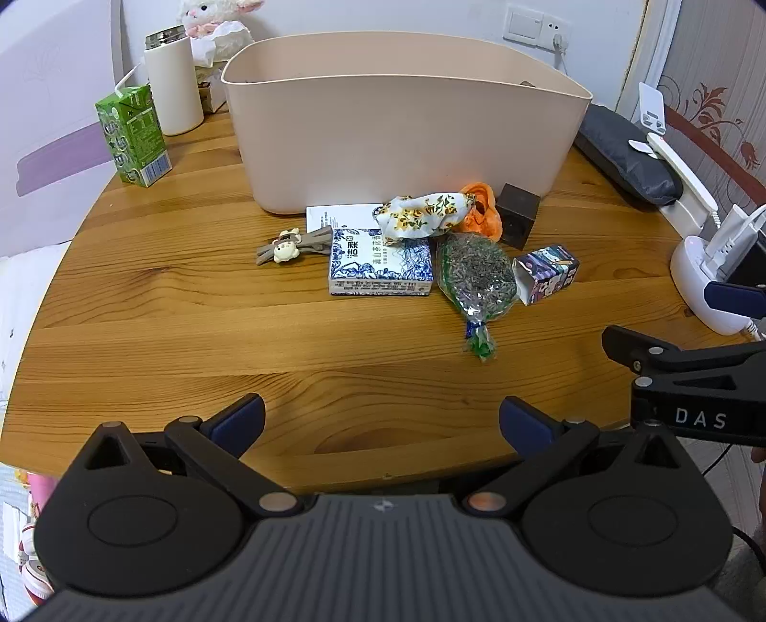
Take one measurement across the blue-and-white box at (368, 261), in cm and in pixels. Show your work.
Real span ≈ 6.3 cm
Edge pixels: (329, 261), (430, 263)
Span in pixels = √((430 − 329)² + (263 − 261)²) = 101 px
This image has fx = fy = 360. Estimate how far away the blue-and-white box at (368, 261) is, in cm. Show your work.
Depth = focal length × real span ÷ span in pixels = 360 × 6.3 ÷ 101 = 22.5 cm
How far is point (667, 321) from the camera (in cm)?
23.3
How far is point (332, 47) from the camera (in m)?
0.309
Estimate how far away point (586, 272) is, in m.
0.260
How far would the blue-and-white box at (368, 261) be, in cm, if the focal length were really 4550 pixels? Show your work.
Depth = focal length × real span ÷ span in pixels = 4550 × 6.3 ÷ 101 = 283.8 cm
